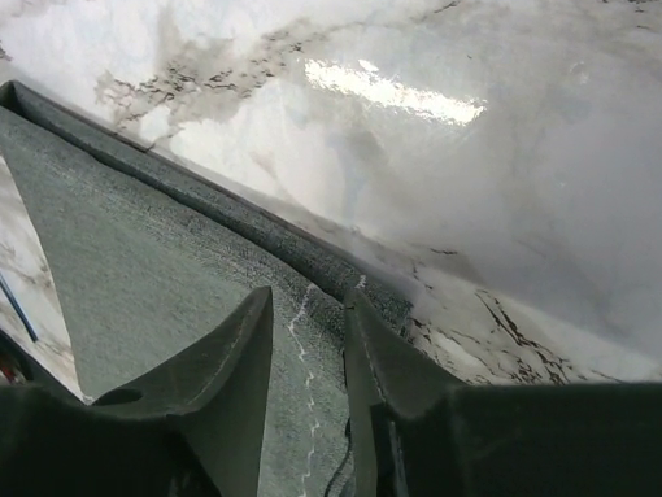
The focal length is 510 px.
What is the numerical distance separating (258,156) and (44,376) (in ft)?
1.765

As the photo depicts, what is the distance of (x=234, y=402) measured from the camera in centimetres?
8.6

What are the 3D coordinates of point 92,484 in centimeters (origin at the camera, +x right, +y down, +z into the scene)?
(-2.0, 2.0, 4.4)

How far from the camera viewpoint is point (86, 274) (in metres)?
0.308

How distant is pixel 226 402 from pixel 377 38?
0.319 ft

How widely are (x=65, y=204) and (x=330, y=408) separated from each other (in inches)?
6.82

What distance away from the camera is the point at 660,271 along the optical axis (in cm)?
11.8

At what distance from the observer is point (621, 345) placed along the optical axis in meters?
0.133

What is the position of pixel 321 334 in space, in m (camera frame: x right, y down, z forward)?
(-0.003, 0.028, 0.168)

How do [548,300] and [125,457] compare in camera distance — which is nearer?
[125,457]

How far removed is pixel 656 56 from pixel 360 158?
0.078m

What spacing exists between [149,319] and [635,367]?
0.246m

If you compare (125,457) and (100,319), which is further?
(100,319)

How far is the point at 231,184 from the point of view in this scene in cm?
19.6

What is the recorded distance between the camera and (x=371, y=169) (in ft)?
0.500

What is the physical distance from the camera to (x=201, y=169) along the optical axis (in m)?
0.203

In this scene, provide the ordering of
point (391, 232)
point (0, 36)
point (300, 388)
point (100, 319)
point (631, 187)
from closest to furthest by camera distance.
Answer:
point (631, 187), point (391, 232), point (300, 388), point (0, 36), point (100, 319)

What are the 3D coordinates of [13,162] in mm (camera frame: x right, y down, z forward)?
(-162, -44, 256)

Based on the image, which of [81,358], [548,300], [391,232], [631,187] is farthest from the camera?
[81,358]

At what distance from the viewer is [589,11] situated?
0.328 feet

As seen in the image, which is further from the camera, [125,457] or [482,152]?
[482,152]

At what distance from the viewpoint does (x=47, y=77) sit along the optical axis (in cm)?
24.0
